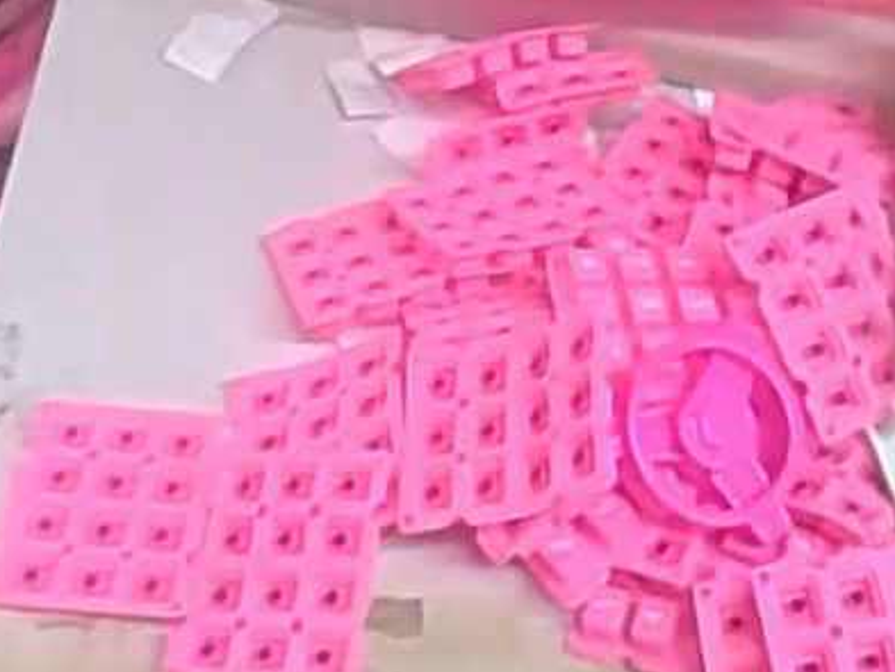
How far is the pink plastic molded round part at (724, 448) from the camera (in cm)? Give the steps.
Edges: (720, 324), (720, 537)
Actual span ≈ 5.3 cm
Apparent span = 537 − 324 = 213 px
Focal length ≈ 1550 px
Depth = focal length × actual span ÷ apparent span = 1550 × 5.3 ÷ 213 = 38.6 cm
